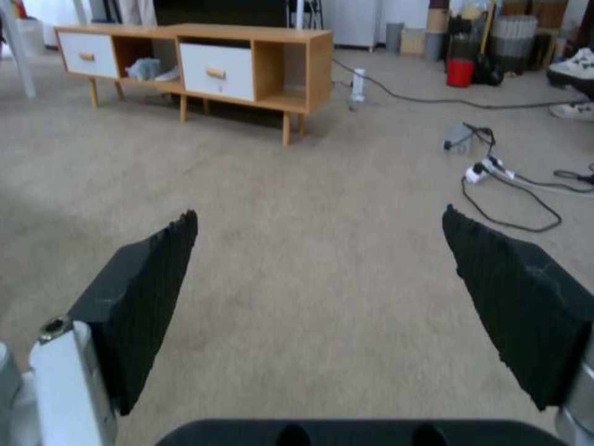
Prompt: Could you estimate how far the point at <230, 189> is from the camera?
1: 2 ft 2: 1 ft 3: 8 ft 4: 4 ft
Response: 4: 4 ft

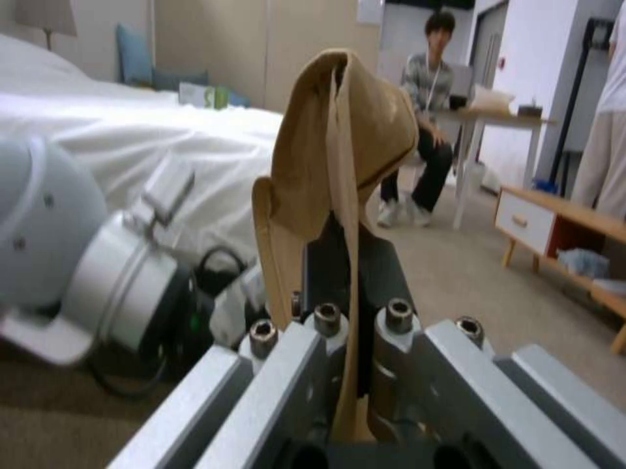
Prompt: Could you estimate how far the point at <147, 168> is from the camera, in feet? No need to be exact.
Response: 2 ft.

